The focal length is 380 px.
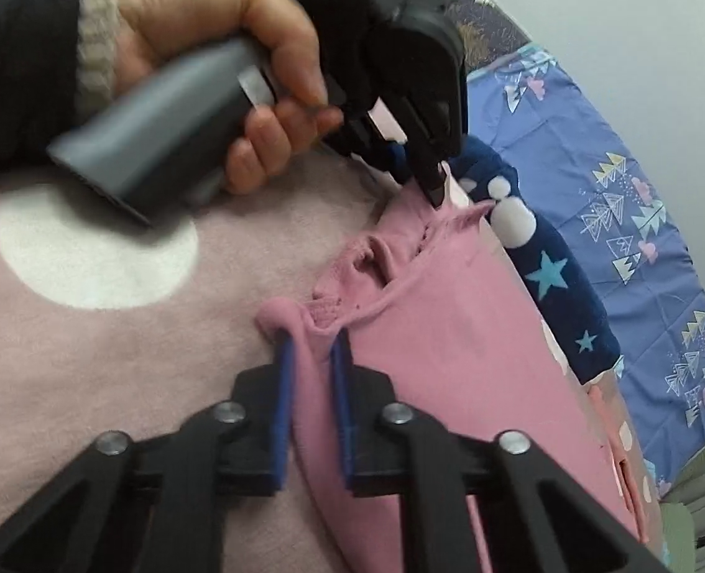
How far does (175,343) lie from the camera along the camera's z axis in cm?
9.8

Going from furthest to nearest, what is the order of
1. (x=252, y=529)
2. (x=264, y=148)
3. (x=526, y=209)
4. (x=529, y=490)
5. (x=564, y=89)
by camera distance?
(x=564, y=89)
(x=526, y=209)
(x=264, y=148)
(x=252, y=529)
(x=529, y=490)

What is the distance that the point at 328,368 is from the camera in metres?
0.117

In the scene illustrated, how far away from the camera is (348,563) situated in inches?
3.76

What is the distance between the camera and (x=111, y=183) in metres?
0.088

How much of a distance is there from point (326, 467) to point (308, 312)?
0.052m

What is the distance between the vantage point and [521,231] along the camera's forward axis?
42.6cm

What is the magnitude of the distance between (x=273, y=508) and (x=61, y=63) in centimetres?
14.1

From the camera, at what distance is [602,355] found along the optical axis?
1.260 feet

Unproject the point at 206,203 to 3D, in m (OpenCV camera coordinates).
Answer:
(-0.053, -0.030, 0.130)

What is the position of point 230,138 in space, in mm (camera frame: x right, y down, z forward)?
(-40, -48, 115)

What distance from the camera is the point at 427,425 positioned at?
81 millimetres

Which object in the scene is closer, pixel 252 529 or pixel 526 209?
pixel 252 529

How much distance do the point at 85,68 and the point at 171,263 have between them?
0.069 m

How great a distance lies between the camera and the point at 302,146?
138 millimetres

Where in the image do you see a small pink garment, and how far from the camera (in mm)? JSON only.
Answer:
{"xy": [458, 344], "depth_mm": 188}

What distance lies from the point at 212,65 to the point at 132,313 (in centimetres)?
8.2

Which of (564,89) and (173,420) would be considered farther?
(564,89)
